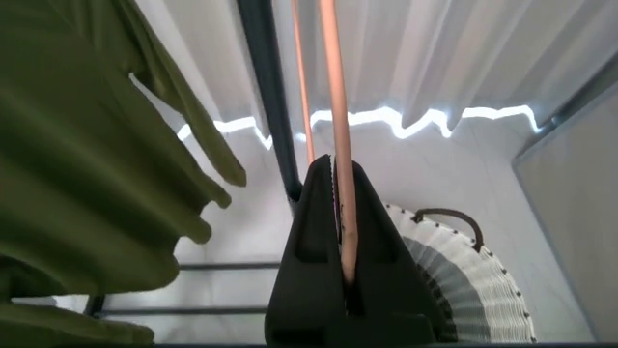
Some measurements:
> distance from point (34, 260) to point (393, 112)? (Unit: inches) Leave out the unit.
48.9
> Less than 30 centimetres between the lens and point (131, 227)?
no
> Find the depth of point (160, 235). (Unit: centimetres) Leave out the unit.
58.7
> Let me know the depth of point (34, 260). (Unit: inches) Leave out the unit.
15.0
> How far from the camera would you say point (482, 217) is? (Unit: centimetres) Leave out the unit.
115.5
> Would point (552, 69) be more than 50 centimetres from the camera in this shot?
yes
